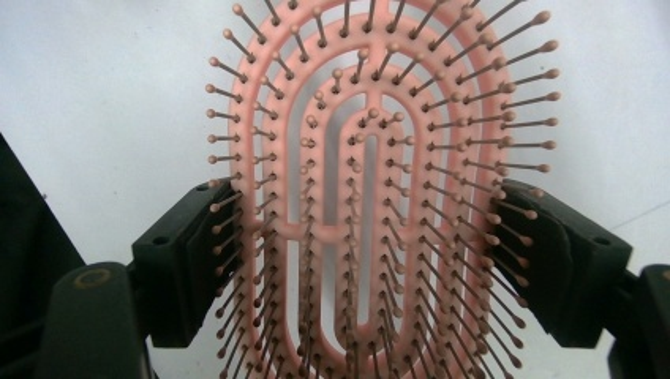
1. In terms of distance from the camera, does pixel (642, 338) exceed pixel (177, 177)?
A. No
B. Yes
A
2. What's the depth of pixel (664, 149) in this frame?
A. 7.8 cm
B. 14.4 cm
B
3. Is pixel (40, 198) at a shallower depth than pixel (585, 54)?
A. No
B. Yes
A
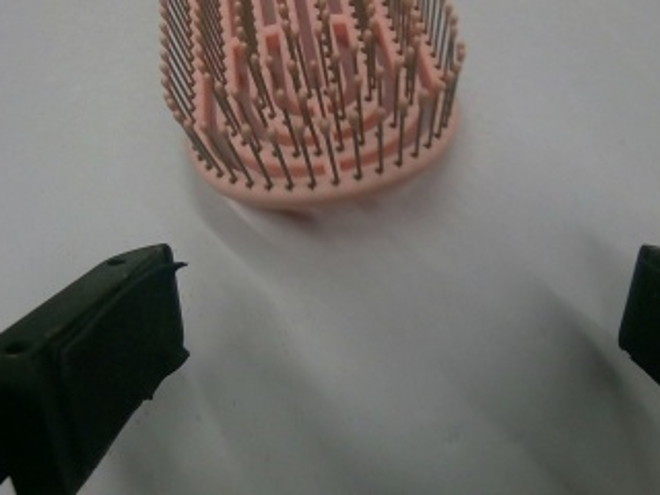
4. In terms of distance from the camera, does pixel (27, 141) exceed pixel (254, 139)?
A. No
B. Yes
B
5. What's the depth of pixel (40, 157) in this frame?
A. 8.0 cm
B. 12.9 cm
B
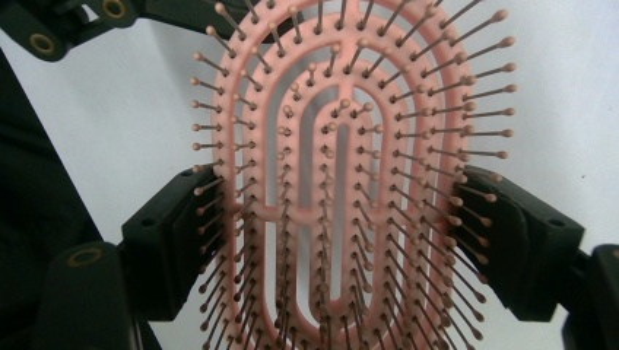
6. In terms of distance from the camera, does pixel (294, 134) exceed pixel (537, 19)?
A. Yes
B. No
B
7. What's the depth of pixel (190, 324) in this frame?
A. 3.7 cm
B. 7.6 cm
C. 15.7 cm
C
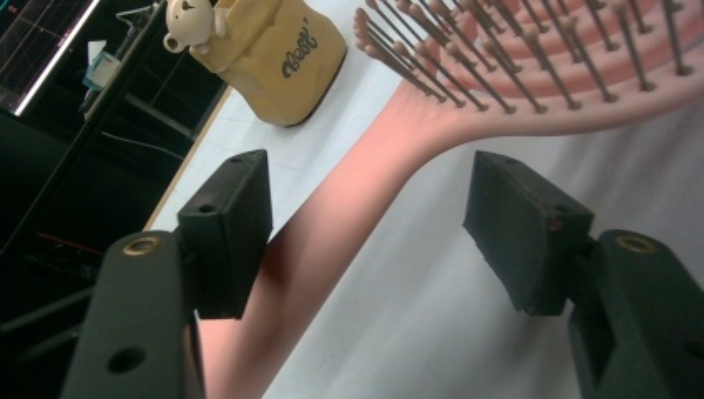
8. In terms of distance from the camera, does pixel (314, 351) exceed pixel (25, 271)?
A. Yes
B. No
B
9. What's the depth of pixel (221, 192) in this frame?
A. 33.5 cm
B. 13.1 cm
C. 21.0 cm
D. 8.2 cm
D
